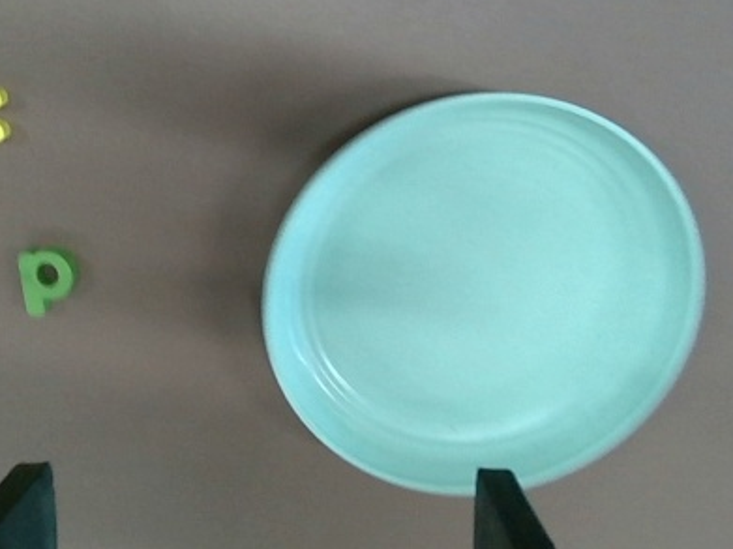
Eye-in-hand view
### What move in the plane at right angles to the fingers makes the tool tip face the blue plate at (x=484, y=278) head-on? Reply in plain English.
To center the blue plate on the tool axis, the gripper moves 3.6 inches to the right and 0.5 inches up.

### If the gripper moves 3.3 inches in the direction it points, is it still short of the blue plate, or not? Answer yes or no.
yes

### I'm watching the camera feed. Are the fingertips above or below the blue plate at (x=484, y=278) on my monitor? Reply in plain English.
The fingertips appear below the blue plate at (x=484, y=278) in the image.

